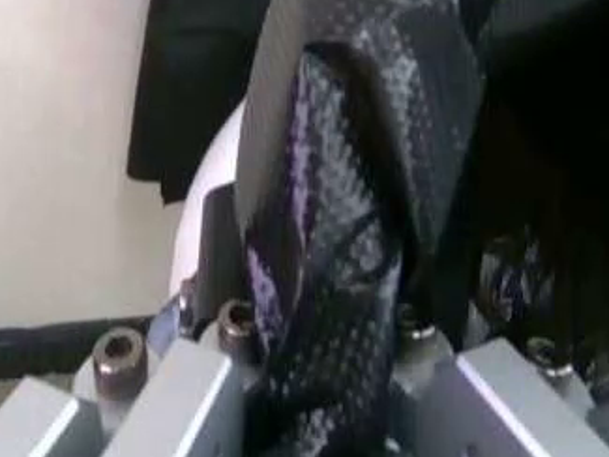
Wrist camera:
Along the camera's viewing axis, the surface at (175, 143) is 341 millimetres out.
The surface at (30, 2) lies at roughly 310 millimetres from the camera.
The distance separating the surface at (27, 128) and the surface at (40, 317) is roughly 153 millimetres.
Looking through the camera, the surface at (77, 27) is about 330 millimetres away.
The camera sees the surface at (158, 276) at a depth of 487 millimetres.
